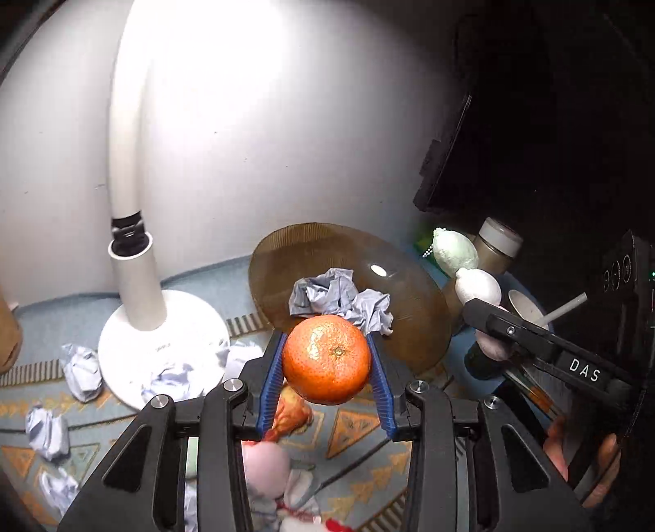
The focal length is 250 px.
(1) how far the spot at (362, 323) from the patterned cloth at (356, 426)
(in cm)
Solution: It comes to 11.7cm.
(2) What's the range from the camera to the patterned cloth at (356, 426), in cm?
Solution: Maybe 23.3cm.
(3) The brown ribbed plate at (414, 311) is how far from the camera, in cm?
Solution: 36.2cm, roughly.
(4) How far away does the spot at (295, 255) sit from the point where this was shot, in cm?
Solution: The spot at (295, 255) sits about 38.7cm away.
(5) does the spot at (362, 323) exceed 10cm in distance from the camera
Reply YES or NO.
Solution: YES
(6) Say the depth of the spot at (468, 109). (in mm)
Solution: It's about 246mm away.
